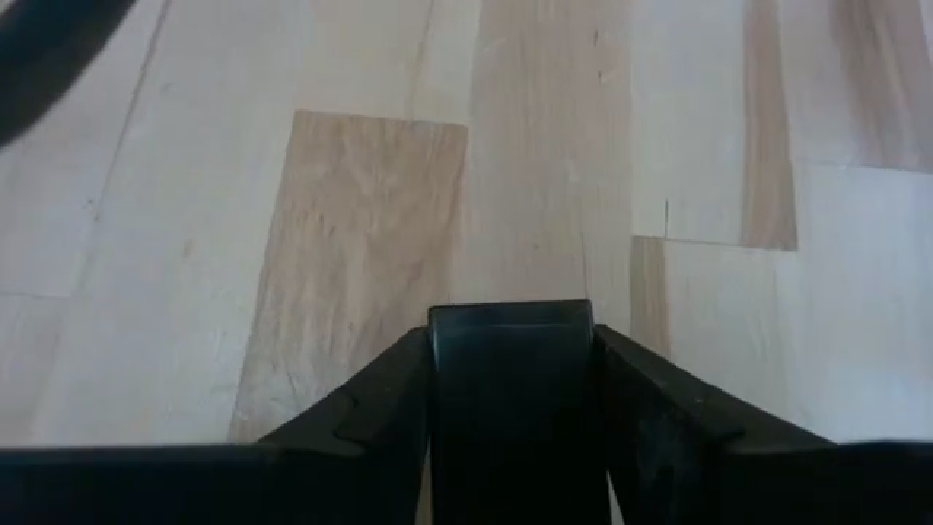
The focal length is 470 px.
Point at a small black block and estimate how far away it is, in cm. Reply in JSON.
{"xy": [509, 371], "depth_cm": 9.0}
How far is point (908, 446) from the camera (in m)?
0.036
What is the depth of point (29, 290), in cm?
10.6
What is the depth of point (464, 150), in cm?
11.7
